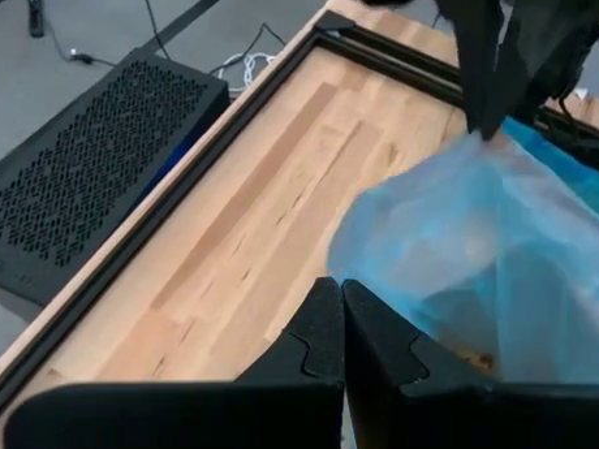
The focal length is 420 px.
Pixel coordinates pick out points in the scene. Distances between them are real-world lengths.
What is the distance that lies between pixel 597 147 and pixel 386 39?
0.393 metres

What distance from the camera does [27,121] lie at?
1.551 m

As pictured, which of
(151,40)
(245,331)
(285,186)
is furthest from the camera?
(151,40)

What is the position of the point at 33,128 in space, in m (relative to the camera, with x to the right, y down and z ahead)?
(-0.964, -0.349, 1.536)

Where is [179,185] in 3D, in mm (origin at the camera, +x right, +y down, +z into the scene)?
(-161, -52, 569)

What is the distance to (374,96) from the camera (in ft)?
2.311

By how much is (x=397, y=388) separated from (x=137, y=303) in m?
0.477

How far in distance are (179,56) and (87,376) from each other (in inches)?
64.98

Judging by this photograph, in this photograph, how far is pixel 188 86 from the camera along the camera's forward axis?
0.939m

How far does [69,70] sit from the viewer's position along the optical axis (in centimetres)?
170.1

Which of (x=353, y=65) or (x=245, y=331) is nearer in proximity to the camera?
(x=245, y=331)

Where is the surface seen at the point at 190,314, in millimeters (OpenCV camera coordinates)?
(-125, 104, 489)

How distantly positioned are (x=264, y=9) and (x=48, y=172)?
1.598m

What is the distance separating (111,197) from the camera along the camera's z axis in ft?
2.550

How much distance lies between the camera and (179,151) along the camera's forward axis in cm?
86.5

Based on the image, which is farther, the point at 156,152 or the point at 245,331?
the point at 156,152

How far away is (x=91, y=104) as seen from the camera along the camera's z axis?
34.93 inches

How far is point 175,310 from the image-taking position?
0.490 m

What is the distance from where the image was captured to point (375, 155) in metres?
0.640

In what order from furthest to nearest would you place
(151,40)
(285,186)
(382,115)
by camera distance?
1. (151,40)
2. (382,115)
3. (285,186)

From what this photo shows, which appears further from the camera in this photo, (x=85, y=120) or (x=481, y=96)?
(x=85, y=120)

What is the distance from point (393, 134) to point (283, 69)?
8.36 inches

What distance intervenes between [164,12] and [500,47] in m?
2.101
